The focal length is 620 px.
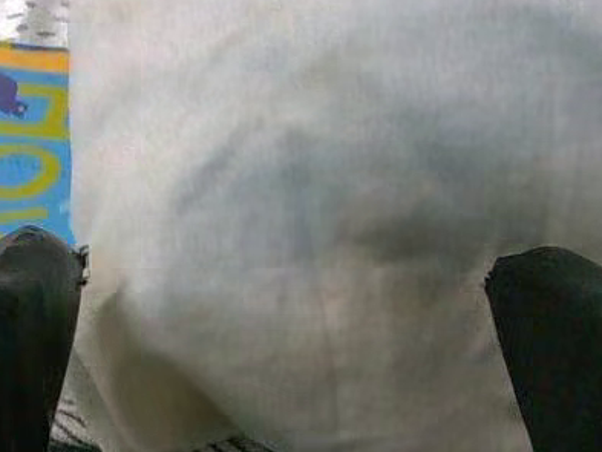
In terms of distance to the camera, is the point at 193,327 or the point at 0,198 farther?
the point at 0,198

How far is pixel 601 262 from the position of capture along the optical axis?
101mm

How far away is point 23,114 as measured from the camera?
228 millimetres

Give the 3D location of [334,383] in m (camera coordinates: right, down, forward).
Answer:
(0.005, 0.026, 0.103)

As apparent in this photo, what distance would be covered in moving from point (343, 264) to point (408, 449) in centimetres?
3.7

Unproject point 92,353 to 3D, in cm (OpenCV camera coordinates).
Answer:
(-3.5, 2.2, 10.3)

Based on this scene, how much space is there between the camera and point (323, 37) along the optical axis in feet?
0.321

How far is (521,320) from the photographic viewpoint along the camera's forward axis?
0.095 m

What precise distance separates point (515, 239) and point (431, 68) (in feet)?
0.097

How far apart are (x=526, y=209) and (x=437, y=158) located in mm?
16

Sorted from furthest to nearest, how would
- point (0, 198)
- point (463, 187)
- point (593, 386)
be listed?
point (0, 198)
point (463, 187)
point (593, 386)

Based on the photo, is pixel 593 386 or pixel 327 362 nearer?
pixel 593 386

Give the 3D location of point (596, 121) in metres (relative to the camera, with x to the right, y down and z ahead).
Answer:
(0.042, -0.015, 0.095)

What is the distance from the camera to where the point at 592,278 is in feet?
0.287

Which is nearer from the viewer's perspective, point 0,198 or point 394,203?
point 394,203

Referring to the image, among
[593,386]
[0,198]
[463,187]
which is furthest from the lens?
[0,198]

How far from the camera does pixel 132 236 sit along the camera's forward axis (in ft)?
0.332

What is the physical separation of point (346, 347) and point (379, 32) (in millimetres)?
49

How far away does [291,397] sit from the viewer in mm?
105

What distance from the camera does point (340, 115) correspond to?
9.6cm

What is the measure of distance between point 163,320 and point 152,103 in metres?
0.039

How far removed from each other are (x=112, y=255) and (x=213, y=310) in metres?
0.021

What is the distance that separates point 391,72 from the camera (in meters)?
0.095
